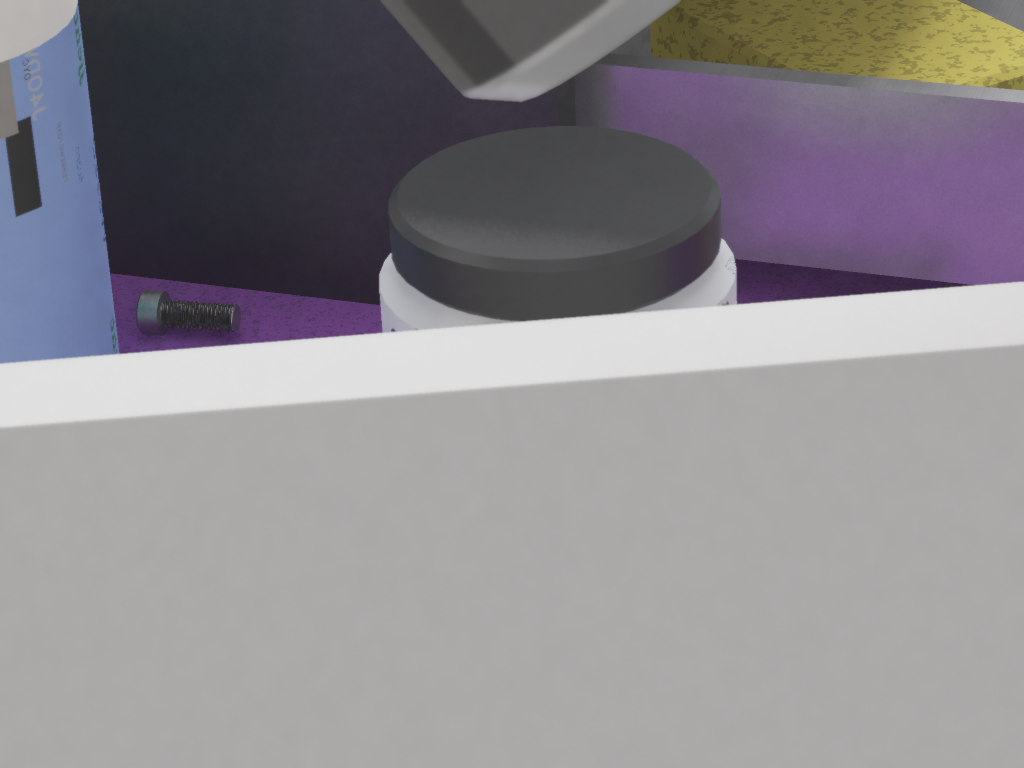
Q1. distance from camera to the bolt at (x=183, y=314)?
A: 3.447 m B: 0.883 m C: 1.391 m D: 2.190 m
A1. B: 0.883 m

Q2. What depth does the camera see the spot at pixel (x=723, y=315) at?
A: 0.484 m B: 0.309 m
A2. A: 0.484 m

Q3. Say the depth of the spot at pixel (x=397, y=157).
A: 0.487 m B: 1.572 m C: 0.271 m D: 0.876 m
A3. D: 0.876 m

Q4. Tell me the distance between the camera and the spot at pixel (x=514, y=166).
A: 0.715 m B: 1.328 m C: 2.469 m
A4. A: 0.715 m

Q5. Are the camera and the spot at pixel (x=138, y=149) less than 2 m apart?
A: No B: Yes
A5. B: Yes

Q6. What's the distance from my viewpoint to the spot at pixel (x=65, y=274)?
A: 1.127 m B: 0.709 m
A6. B: 0.709 m

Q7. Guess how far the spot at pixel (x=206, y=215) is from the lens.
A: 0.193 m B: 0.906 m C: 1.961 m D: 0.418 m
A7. B: 0.906 m

